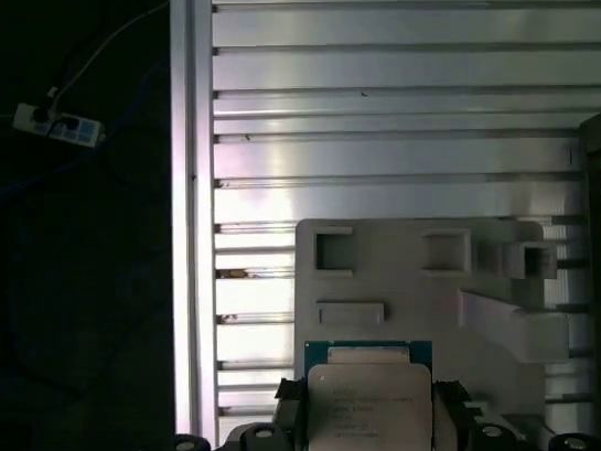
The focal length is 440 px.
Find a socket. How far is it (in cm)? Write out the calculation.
Position in the image: (87, 132)
Endpoints: (15, 114), (103, 136)
Span in pixels = √((103 − 15)² + (136 − 114)²) = 91 px
Physical span ≈ 24.2 cm
Depth = focal length × physical span ÷ span in pixels = 440 × 24.2 ÷ 91 = 117.0 cm
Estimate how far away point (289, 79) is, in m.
0.389
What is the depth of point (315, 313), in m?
0.363
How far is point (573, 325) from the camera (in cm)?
38.5
